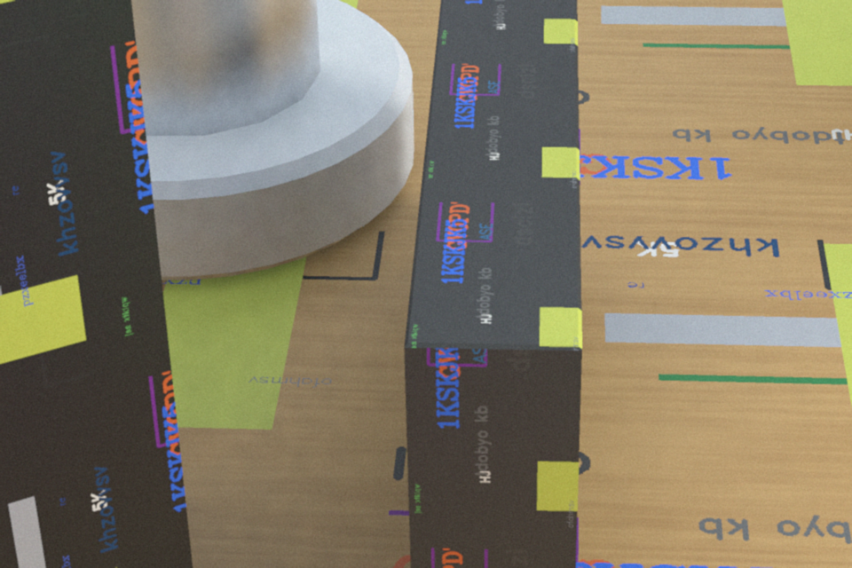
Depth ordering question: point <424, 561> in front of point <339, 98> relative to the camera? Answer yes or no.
yes

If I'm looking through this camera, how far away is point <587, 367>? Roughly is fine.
The camera is 588mm from point <587, 367>.

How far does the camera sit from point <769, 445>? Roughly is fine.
Estimated at 558mm.

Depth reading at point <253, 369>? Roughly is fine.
Close to 590mm.

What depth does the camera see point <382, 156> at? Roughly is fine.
About 642mm from the camera.

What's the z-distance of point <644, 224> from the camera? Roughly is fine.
Looks like 649mm.

